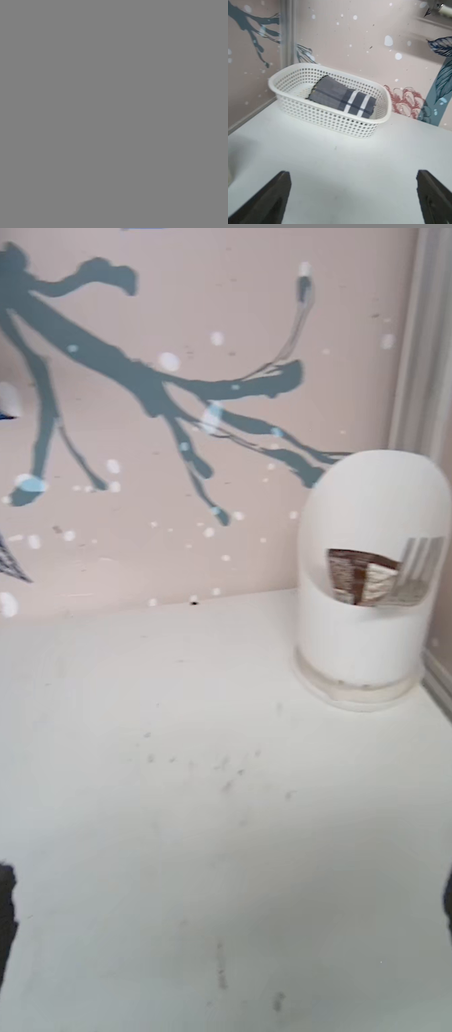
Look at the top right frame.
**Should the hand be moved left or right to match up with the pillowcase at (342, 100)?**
left

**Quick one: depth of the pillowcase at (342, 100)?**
around 44.2 centimeters

